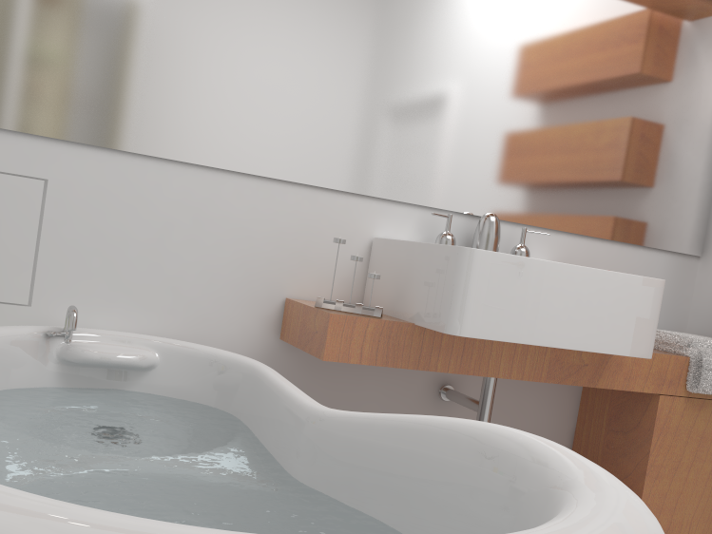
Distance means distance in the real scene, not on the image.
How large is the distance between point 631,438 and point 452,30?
1379mm

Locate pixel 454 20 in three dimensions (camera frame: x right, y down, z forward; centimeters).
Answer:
(30, -75, 259)

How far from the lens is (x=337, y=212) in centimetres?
250

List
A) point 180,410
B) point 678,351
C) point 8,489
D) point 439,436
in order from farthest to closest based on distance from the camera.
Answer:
point 678,351
point 180,410
point 439,436
point 8,489

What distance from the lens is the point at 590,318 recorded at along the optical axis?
2210mm

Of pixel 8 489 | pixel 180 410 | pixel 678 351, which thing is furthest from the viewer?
pixel 678 351

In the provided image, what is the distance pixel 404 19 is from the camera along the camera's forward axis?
2525 millimetres

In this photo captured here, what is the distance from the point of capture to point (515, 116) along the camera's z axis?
2702 millimetres

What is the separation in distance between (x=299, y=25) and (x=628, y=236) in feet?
4.39

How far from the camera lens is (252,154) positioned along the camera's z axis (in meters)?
2.37

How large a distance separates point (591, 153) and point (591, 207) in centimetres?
18

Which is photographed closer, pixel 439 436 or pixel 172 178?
pixel 439 436

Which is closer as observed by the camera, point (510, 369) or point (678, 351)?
point (510, 369)

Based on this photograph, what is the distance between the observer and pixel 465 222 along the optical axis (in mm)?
2669

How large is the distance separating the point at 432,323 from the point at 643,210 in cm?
117

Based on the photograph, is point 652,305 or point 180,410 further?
point 652,305

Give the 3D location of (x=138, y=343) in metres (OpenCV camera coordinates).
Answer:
(-0.57, 0.20, 2.18)

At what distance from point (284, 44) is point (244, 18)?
13 centimetres

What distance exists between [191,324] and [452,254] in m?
0.77

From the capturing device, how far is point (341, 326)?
7.02 feet

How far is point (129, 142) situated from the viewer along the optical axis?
224 centimetres

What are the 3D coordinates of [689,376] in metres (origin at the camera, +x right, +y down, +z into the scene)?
(1.02, 0.34, 2.59)

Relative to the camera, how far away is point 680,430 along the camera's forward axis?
103 inches
